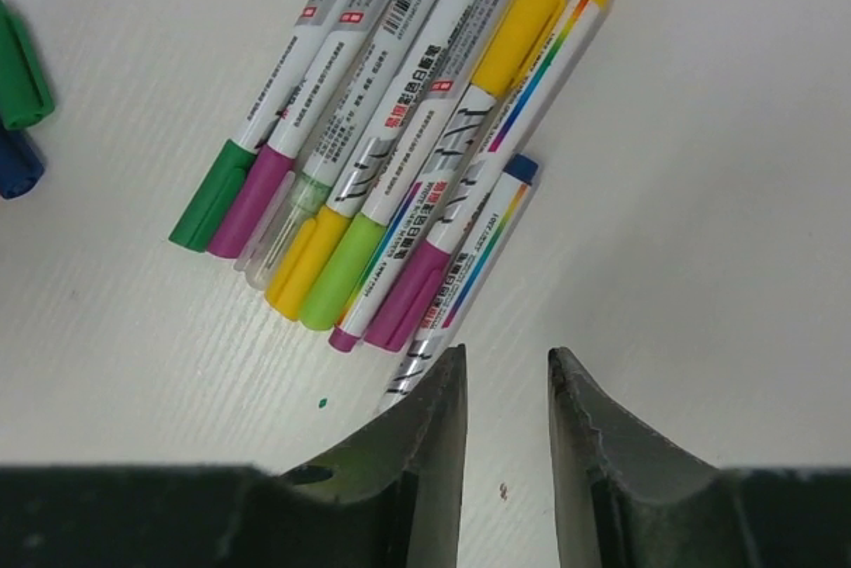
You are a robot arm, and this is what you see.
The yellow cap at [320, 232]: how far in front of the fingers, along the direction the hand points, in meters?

Measured along the approach axis, the fingertips are short of the yellow cap at [320, 232] by 0.061 m.

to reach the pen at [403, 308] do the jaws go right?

no

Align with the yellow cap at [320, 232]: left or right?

To center on the yellow cap at [320, 232], the arm must translate left.

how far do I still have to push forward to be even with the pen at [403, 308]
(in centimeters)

Ignoring sideways offset, the pen at [403, 308] is ahead of the fingertips along the gripper's axis by 4.3 cm.

